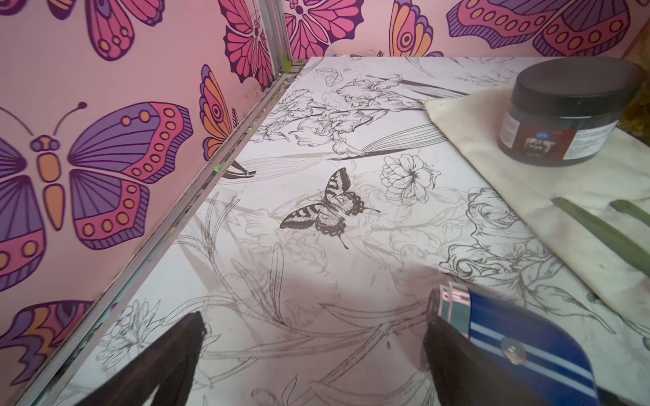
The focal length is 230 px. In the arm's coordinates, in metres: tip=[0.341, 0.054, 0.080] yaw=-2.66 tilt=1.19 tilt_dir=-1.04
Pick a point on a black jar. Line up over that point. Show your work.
Black jar: at (569, 112)
Where the gripper would land: (328, 358)
Error right in the picture ~ 0.188 m
Error up in the picture ~ 0.129 m
Picture right, in the arm's axes = (cos(yaw), sin(yaw)) = (cos(-2.66), sin(-2.66)) = (-0.886, -0.463)
Picture up, in the arm's axes = (-sin(yaw), cos(yaw)) = (0.463, -0.886)
Move = error right * picture right + error up * picture up = 0.188 * (-0.886, -0.463) + 0.129 * (0.463, -0.886) = (-0.107, -0.201) m
New position = tip + move = (0.341, 0.054) + (-0.107, -0.201) = (0.234, -0.147) m
Distance to move = sqrt((-0.107)**2 + (-0.201)**2) = 0.228 m
Already lined up (within 0.02 m)? 0.228 >= 0.02, so no
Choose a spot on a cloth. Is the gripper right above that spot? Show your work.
Cloth: at (492, 168)
Where the gripper would land: (328, 358)
Error right in the picture ~ 0.157 m
Error up in the picture ~ 0.132 m
Picture right, in the arm's axes = (cos(yaw), sin(yaw)) = (cos(-2.66), sin(-2.66)) = (-0.886, -0.463)
Picture up, in the arm's axes = (-sin(yaw), cos(yaw)) = (0.463, -0.886)
Move = error right * picture right + error up * picture up = 0.157 * (-0.886, -0.463) + 0.132 * (0.463, -0.886) = (-0.078, -0.190) m
New position = tip + move = (0.341, 0.054) + (-0.078, -0.190) = (0.263, -0.136) m
Distance to move = sqrt((-0.078)**2 + (-0.190)**2) = 0.205 m
Lined up (within 0.02 m)? 0.205 >= 0.02, so no
